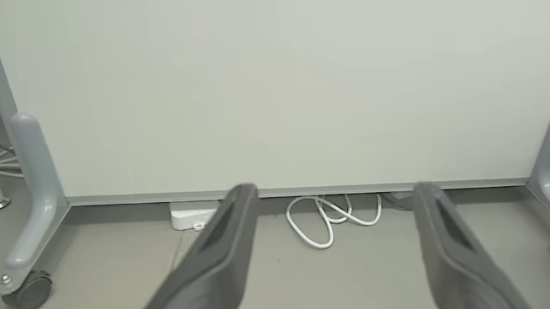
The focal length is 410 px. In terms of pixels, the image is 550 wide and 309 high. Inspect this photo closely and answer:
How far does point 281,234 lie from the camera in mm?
805

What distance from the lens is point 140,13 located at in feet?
2.08

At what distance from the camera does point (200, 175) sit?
783 mm

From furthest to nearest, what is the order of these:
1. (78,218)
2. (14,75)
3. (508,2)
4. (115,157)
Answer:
1. (78,218)
2. (115,157)
3. (14,75)
4. (508,2)

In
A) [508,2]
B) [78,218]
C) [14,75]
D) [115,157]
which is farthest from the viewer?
[78,218]

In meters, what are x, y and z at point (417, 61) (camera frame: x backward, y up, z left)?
(-0.667, 0.159, -0.240)

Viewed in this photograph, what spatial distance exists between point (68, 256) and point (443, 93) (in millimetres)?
726

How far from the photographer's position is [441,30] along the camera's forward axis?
63.9 centimetres

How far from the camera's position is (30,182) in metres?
0.76

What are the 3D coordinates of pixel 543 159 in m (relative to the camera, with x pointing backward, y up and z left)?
(-0.768, -0.010, -0.556)

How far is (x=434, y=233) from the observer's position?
8.0 cm

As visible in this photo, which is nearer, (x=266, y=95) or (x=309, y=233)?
(x=266, y=95)

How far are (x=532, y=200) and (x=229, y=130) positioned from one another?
0.69m

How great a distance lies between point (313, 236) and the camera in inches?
31.29

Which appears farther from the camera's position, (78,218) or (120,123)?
(78,218)

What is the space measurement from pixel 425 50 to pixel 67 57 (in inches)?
21.87

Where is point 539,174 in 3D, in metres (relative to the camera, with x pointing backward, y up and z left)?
(-0.781, -0.042, -0.556)

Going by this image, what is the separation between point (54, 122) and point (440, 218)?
0.75 metres

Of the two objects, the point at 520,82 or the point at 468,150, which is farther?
the point at 468,150

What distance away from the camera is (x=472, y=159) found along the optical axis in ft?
2.53

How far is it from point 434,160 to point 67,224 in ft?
2.38

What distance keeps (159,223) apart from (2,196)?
33.9 centimetres

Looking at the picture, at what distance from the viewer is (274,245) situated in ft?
2.55
